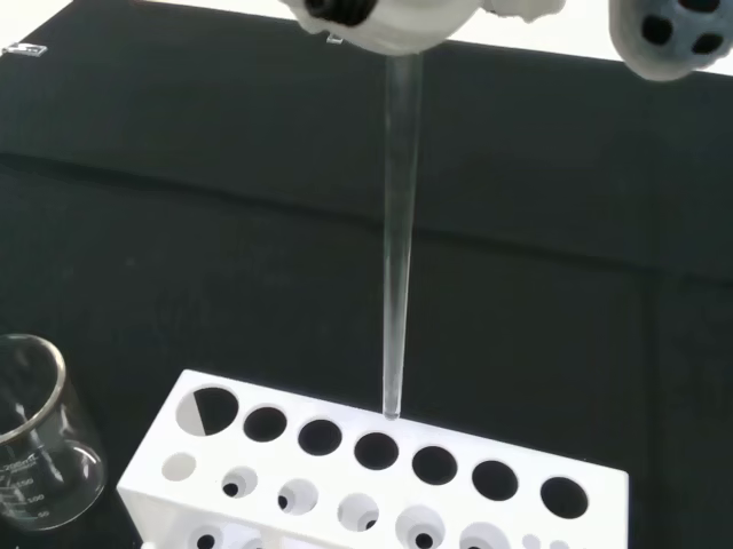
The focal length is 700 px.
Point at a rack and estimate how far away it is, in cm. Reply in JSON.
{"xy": [377, 469], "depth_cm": 34.9}
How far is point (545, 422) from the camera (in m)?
0.454
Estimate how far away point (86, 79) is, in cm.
76.2
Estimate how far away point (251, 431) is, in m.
0.360
